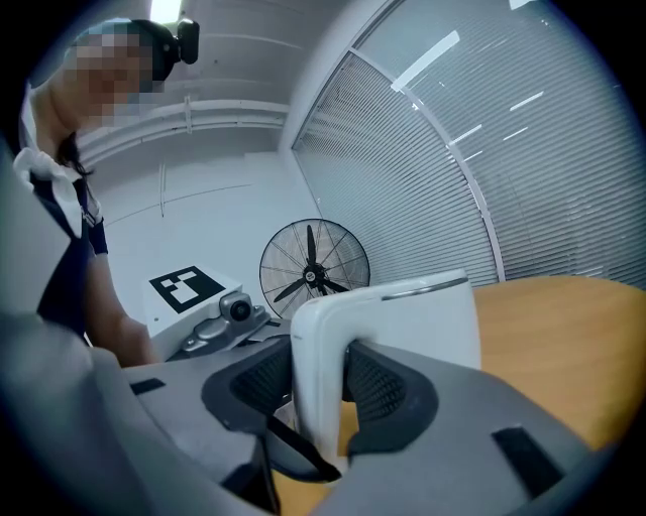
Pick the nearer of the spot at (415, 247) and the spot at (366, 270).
The spot at (415, 247).

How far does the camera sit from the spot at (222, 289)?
About 12.6 centimeters.

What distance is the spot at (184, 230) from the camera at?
About 90.3 centimeters.

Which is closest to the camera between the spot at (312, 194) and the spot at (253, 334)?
The spot at (253, 334).

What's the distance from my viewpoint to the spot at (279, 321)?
About 13.8 centimeters.

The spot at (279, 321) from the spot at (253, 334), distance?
About 2.7 centimeters.

